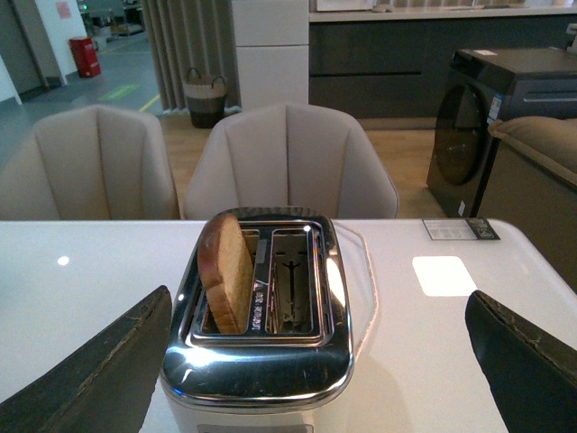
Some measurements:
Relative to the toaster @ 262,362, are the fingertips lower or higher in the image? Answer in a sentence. The fingertips are higher in the image.
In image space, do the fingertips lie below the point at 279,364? No.
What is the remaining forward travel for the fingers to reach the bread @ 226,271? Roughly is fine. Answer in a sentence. Along the gripper's pointing direction, the bread @ 226,271 lies ahead of the fingertips by 18 centimeters.
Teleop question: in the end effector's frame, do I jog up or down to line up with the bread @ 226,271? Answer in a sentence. In the gripper frame, the vertical direction toward the bread @ 226,271 is down.
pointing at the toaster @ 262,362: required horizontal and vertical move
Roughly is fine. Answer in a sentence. To aim the arm at the toaster @ 262,362, jog it 3 centimeters left and 15 centimeters down.
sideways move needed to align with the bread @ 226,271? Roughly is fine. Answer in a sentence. With respect to the gripper tips, the lateral displacement of the bread @ 226,271 is 6 centimeters left.
